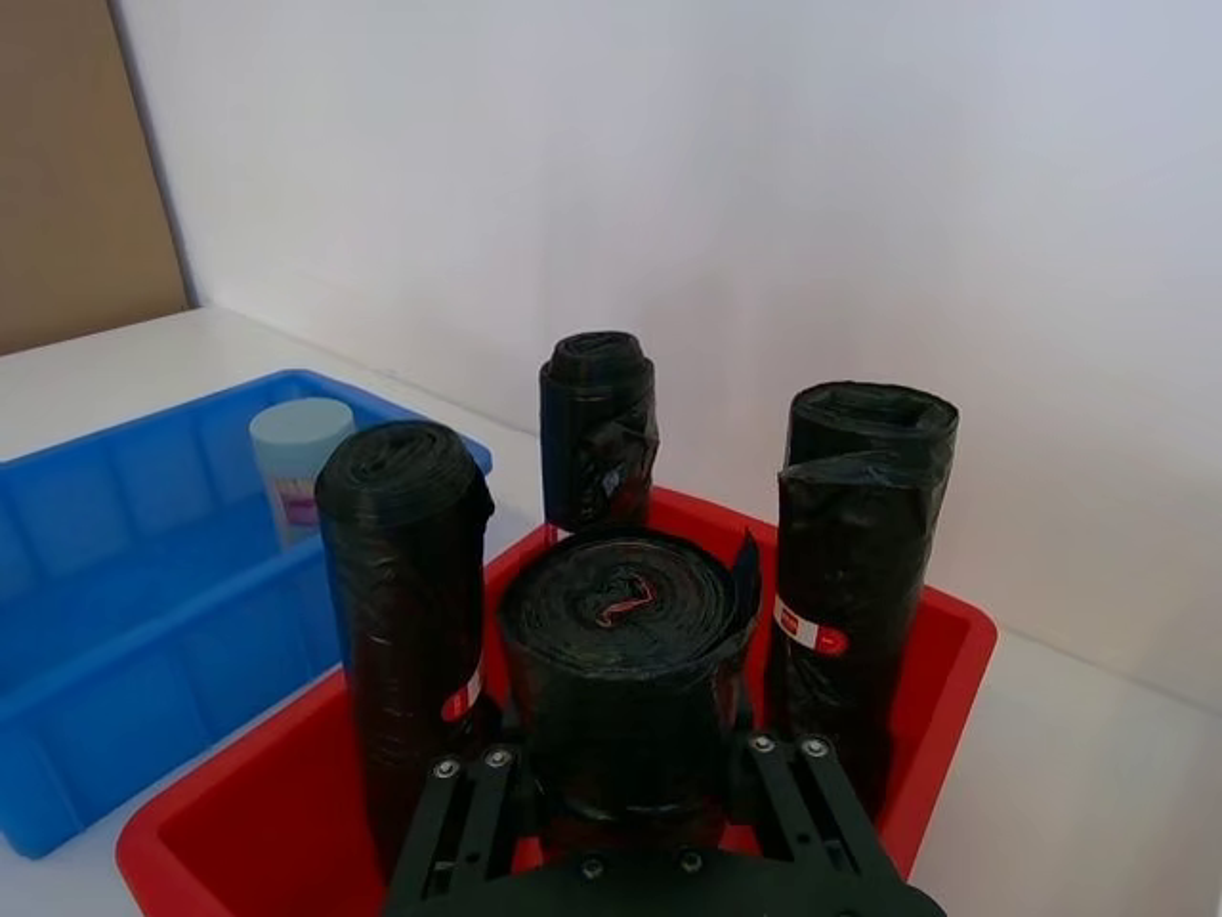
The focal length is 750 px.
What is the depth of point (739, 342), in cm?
41.2
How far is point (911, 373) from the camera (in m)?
0.36
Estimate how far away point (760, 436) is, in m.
0.43
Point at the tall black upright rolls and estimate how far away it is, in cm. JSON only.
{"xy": [401, 572], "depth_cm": 18.1}
